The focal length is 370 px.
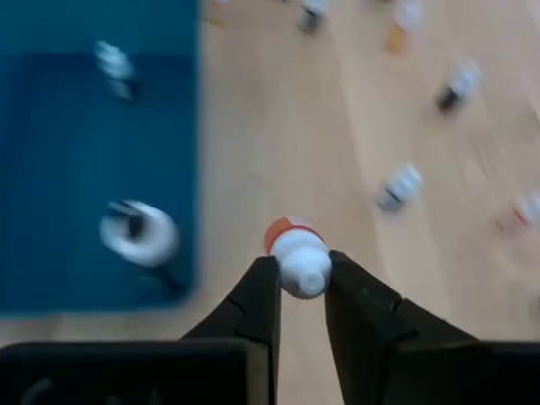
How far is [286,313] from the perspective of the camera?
256 millimetres

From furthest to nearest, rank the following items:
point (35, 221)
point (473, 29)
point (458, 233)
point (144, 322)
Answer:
point (473, 29)
point (458, 233)
point (35, 221)
point (144, 322)

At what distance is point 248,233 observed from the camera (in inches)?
10.97

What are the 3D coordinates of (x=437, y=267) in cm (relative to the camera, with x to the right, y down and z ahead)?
(12.8, 5.0, 28.0)

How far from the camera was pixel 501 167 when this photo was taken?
1.058ft

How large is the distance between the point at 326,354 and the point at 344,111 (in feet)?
0.679

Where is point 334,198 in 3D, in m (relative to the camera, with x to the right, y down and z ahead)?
(0.052, -0.003, 0.297)

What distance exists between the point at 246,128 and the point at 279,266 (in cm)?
23.7

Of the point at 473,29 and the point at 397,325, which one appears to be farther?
the point at 473,29

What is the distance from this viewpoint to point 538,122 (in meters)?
0.346

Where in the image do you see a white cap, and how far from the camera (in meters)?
[296, 259], 0.097 meters

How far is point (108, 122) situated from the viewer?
0.309 metres

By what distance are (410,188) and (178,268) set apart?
178mm

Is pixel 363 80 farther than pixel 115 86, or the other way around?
pixel 363 80

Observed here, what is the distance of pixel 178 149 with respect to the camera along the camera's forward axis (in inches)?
11.96

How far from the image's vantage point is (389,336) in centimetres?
6.1

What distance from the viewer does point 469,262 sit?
28.4 centimetres
